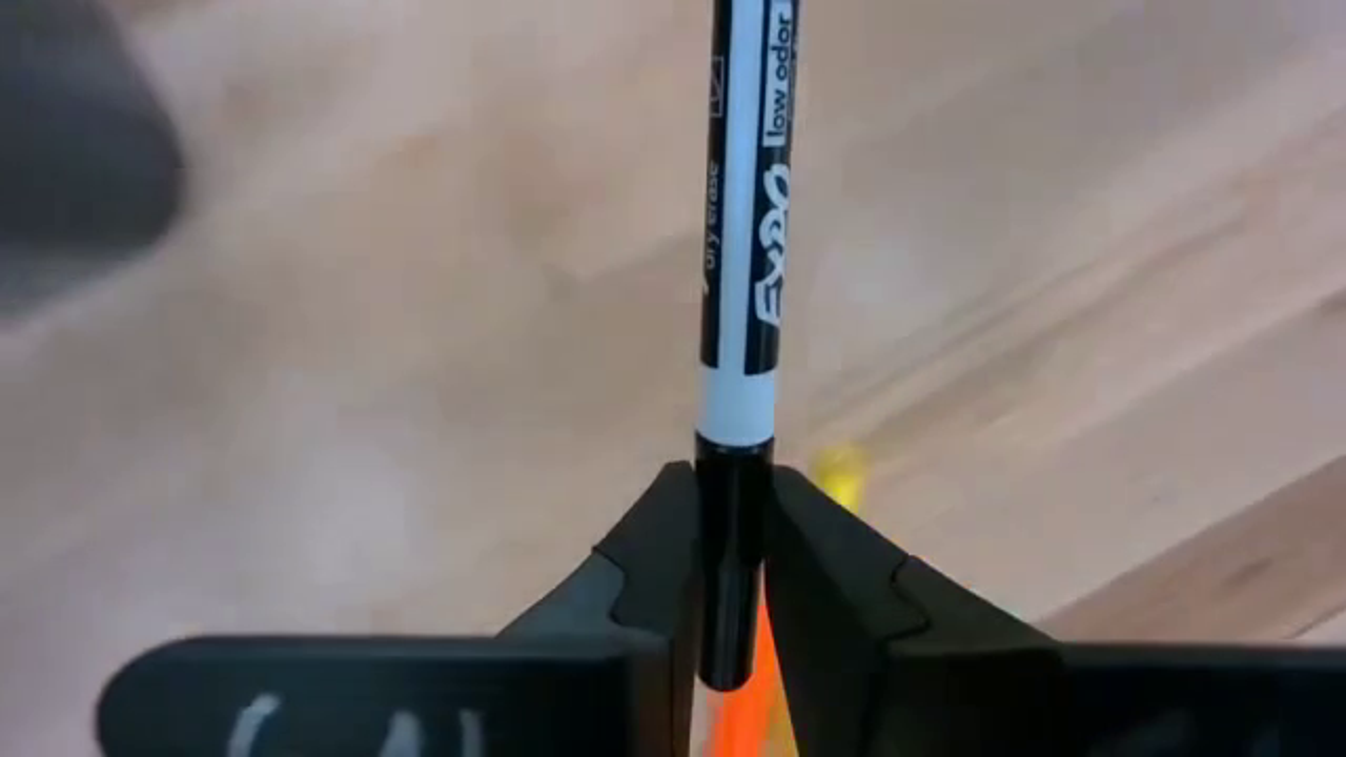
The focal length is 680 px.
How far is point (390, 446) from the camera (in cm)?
15.7
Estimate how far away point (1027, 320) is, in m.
0.17
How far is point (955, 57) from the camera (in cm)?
16.3
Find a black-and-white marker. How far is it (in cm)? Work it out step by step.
Pixel: (768, 125)
Endpoints: (701, 342), (777, 345)
Span in the image = √((777 − 701)² + (345 − 342)²) = 76 px
Actual span ≈ 1.0 cm
Distance from the camera = focal length × actual span / span in the image = 680 × 1.0 / 76 = 8.9 cm
